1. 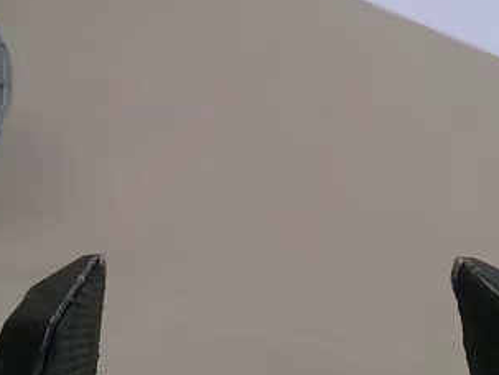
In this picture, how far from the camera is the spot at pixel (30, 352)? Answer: 74 mm.
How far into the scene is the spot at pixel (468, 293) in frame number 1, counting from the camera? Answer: 103 mm.
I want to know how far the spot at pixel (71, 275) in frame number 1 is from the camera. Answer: 94 mm.
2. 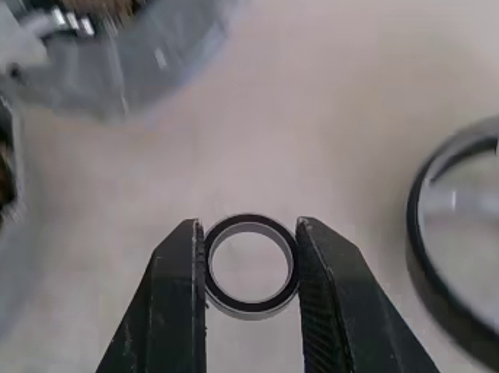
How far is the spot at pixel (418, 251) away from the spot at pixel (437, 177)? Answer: 30 mm.
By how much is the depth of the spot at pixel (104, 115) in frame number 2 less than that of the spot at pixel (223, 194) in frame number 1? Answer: 203 mm.
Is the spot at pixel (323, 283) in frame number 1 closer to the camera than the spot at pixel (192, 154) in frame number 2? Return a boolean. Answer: False
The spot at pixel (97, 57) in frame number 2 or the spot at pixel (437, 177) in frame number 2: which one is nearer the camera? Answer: The spot at pixel (97, 57) in frame number 2.
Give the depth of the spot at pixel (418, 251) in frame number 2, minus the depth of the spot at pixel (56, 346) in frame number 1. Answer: 74 mm.
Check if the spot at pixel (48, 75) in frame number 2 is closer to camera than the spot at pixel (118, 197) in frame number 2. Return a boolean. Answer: True
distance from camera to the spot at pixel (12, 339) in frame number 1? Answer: 76 mm.
